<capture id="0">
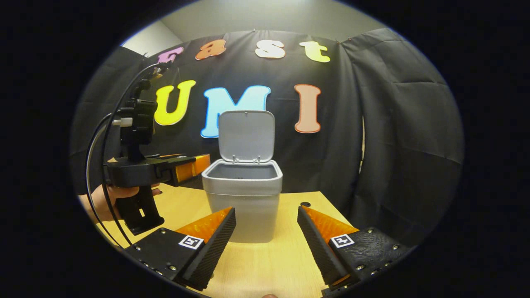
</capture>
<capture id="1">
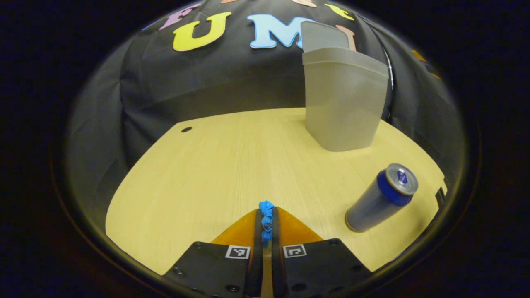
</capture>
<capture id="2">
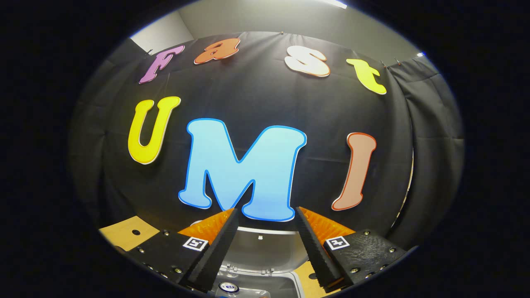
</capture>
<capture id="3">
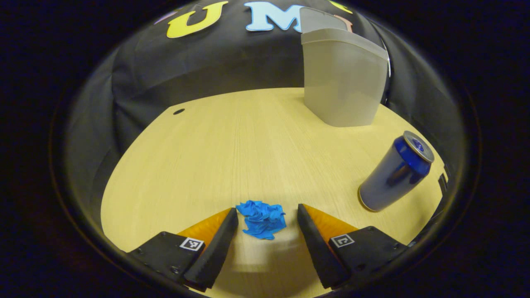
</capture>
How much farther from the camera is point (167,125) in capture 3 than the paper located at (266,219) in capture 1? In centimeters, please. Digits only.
26.7
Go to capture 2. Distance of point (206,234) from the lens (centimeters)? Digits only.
8.0
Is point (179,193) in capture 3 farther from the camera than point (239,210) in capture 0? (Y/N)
N
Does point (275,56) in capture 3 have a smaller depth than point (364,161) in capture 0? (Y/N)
Y
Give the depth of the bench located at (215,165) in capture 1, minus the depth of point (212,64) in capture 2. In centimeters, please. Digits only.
-6.9
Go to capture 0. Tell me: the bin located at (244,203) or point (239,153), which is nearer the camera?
bin located at (244,203)
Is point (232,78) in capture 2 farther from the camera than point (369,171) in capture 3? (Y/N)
Y
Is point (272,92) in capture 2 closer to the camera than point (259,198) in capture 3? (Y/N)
N
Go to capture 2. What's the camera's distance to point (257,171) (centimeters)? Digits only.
32.3
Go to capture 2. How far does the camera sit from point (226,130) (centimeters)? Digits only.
33.8
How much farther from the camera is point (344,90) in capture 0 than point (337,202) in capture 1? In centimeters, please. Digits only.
40.9
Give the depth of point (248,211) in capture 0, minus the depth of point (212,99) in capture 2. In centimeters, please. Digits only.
-8.1
